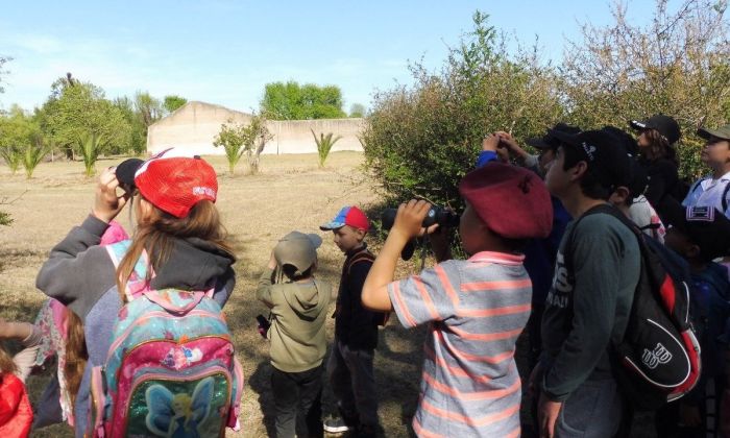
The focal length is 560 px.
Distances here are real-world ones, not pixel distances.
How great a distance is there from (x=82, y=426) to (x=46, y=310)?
2.43 ft

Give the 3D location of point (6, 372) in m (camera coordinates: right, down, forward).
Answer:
(-1.32, 0.57, 2.07)

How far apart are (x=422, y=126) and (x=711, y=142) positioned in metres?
4.36

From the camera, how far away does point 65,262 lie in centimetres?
183

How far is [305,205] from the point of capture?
14.0 meters

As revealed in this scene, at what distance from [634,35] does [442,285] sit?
5.61m

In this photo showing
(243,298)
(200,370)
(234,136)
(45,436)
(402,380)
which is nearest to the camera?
(200,370)

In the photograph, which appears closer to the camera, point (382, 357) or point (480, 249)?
point (480, 249)

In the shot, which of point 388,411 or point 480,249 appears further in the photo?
point 388,411

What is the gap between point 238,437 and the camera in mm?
3678

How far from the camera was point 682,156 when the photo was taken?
573 centimetres

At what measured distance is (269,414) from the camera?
12.9 ft

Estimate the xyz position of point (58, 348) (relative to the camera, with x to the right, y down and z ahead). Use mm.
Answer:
(-1303, 553, 2389)

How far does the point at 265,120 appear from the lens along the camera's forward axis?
25328 millimetres

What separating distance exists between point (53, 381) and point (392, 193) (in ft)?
22.4

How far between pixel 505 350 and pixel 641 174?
1017 mm

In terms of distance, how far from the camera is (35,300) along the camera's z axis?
21.4 feet

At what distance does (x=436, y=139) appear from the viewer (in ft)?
24.8

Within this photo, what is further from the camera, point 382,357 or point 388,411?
point 382,357

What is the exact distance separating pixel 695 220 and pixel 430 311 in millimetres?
1732

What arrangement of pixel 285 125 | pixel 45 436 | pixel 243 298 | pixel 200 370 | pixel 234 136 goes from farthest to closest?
1. pixel 285 125
2. pixel 234 136
3. pixel 243 298
4. pixel 45 436
5. pixel 200 370

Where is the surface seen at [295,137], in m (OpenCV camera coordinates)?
(-5.95, -7.03, 48.16)

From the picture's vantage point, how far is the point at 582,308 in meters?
1.90
